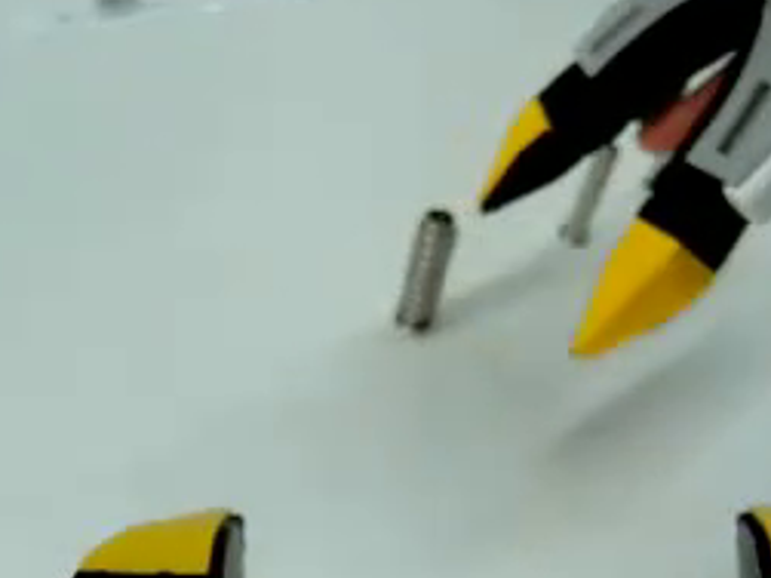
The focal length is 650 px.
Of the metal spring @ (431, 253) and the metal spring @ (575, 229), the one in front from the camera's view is the metal spring @ (431, 253).
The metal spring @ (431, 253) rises 5.7 cm from the work surface.
